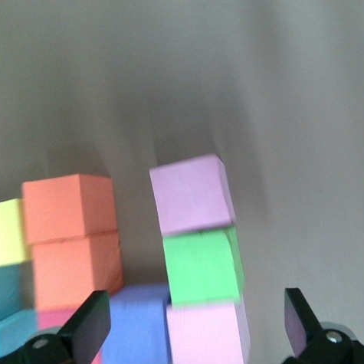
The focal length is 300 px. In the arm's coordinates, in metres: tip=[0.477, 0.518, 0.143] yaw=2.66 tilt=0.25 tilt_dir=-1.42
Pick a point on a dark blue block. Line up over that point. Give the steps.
Dark blue block: at (139, 326)
Where the gripper would land: (218, 265)
Gap right in the picture ≈ -0.068 m
Gap up in the picture ≈ -0.053 m
Picture right, in the arm's axes = (cos(yaw), sin(yaw)) = (cos(2.66), sin(2.66)) = (-0.886, 0.463)
Picture up, in the arm's axes = (-sin(yaw), cos(yaw)) = (-0.463, -0.886)
Move = gap right × picture right + gap up × picture up = -0.068 × (-0.886, 0.463) + (-0.053) × (-0.463, -0.886) = (0.085, 0.015) m
New position = tip + move = (0.477, 0.518) + (0.085, 0.015) = (0.562, 0.533) m
Distance to move = √(0.085² + 0.015²) = 0.086 m
Lined up before moving (within 0.02 m)? 0.086 ≥ 0.02, so no
